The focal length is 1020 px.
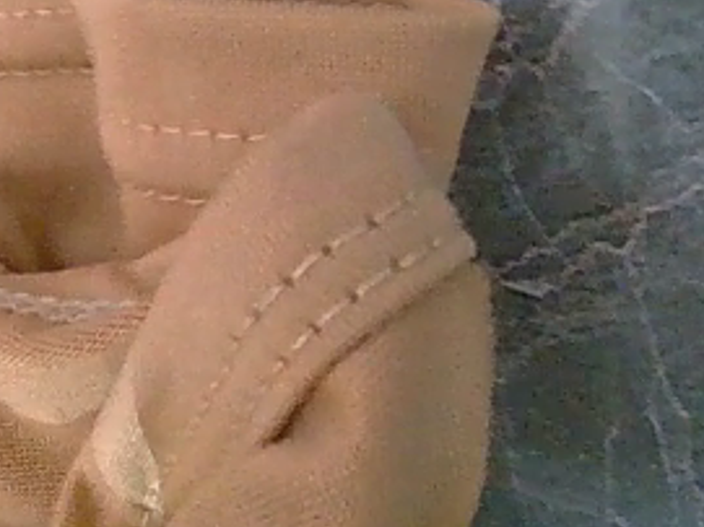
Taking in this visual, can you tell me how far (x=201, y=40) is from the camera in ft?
0.311

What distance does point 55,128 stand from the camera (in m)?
0.110

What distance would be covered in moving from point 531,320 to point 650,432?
1.6cm

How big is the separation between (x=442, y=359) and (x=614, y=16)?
0.124ft

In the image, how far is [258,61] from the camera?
0.309 feet

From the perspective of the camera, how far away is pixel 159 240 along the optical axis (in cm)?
10.5

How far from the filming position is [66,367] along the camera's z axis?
0.101m

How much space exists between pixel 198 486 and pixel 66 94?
50 millimetres

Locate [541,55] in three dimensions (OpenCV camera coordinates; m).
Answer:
(0.018, -0.020, 0.098)

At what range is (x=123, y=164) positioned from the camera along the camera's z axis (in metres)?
0.102

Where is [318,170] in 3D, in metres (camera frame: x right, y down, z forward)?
(-0.003, -0.008, 0.082)

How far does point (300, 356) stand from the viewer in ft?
0.251

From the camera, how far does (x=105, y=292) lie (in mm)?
104

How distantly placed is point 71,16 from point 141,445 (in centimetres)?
4.8

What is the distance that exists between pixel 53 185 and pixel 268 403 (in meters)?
0.049

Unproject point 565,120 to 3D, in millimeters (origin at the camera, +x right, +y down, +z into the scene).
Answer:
(20, -14, 99)

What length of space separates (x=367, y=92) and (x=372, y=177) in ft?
0.045

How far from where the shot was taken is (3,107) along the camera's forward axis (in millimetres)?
110
